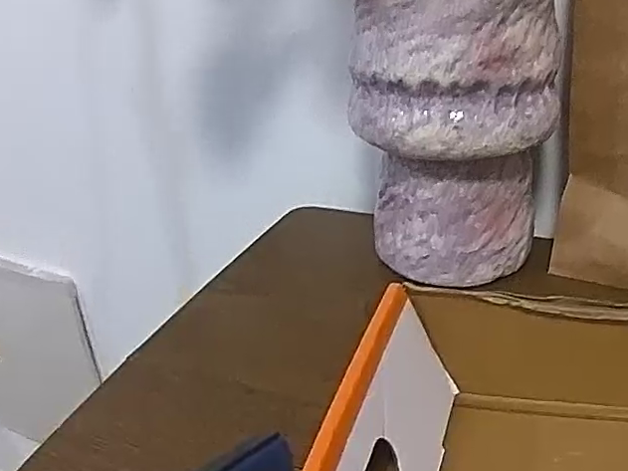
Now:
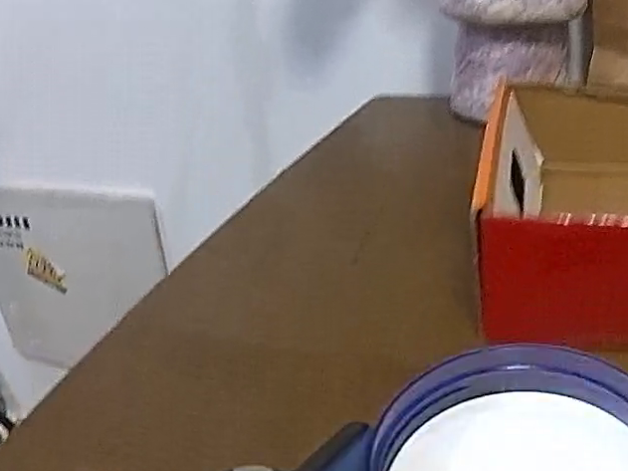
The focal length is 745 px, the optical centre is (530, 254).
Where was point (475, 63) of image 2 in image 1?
[398, 200]
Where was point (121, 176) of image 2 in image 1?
[41, 252]
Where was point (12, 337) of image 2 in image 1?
out of view
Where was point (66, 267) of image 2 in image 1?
out of view
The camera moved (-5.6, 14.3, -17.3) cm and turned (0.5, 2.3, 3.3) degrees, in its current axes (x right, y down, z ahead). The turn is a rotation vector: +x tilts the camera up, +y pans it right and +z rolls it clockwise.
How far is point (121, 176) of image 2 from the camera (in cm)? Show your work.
Same point in image 1: (41, 252)
Lens distortion: too large to triangulate
Depth ~ 89.4 cm
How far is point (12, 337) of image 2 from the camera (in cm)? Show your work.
Same point in image 1: out of view, so can't triangulate
Depth ~ 107.9 cm
